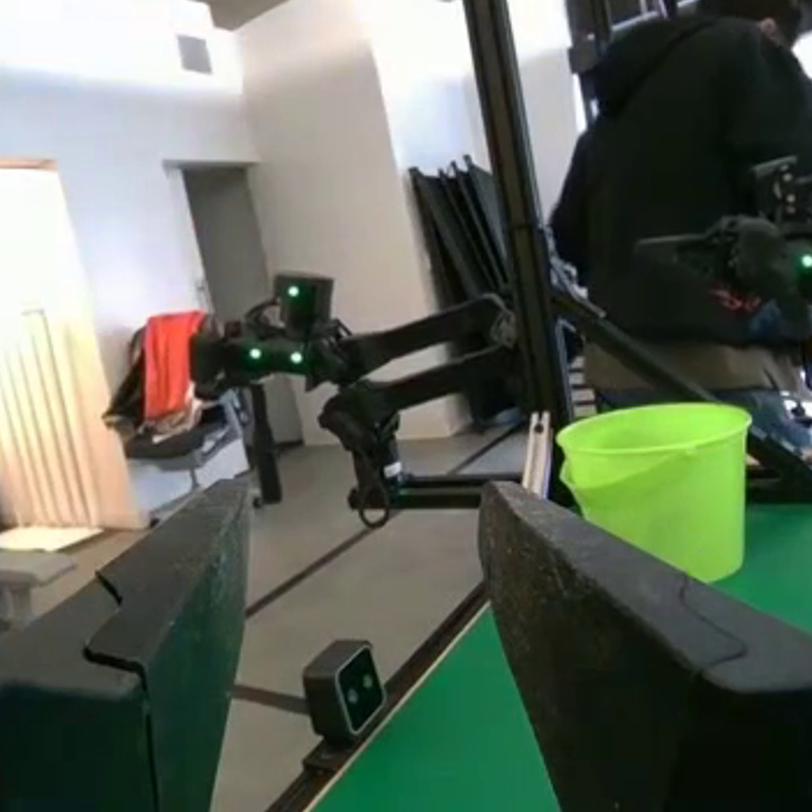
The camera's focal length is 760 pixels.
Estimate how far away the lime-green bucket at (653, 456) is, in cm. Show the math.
Actual size: about 12.5 cm
Opposite edges: (570, 486), (743, 493)
Size in pixels = sqrt((743 - 570)^2 + (493 - 486)^2) = 173 px
Depth = focal length * actual size / size in pixels = 760 * 12.5 / 173 = 54.9 cm
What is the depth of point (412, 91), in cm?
506.5
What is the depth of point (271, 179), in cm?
533.9
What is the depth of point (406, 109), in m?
5.001
